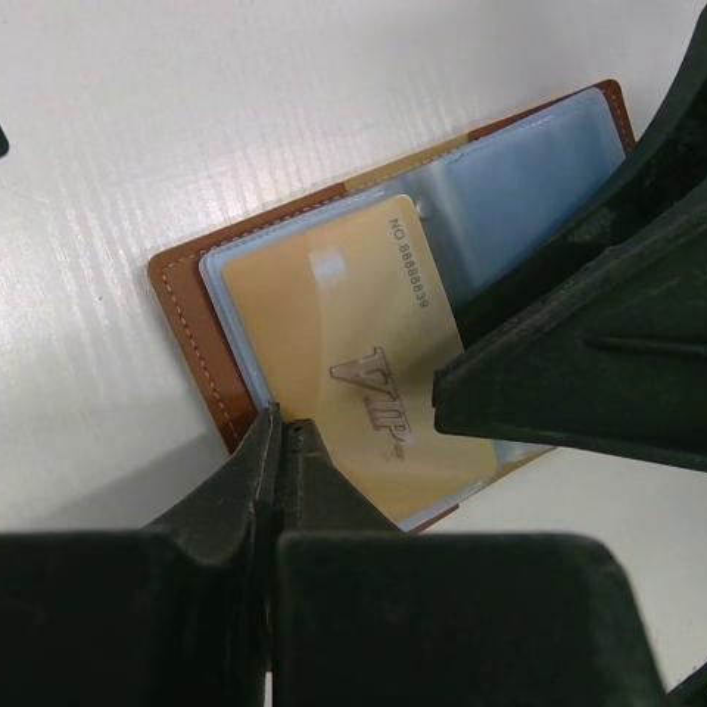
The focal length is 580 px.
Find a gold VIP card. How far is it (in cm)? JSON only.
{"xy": [346, 315], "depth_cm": 15.2}
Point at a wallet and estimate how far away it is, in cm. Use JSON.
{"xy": [548, 155], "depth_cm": 16.9}
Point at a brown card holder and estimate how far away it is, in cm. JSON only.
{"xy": [176, 279], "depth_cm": 14.5}
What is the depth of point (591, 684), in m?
0.028
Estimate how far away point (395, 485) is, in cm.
16.0
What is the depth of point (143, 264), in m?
0.145
